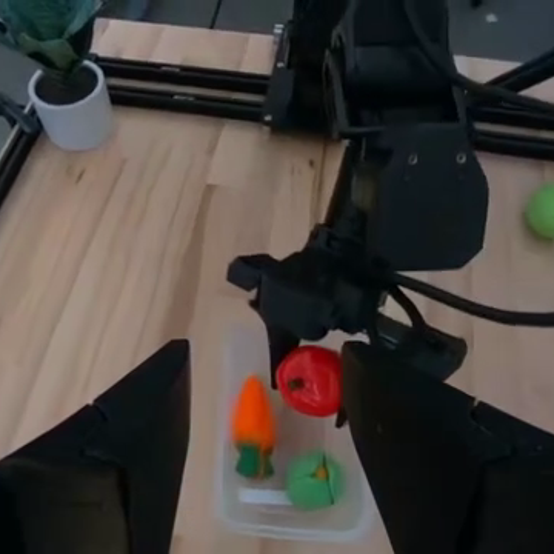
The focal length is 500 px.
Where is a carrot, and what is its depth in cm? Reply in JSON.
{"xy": [253, 425], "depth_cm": 44.6}
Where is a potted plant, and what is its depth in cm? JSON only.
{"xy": [43, 30], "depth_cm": 54.1}
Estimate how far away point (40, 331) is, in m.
0.543
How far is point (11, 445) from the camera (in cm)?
48.5
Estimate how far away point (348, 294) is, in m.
0.324
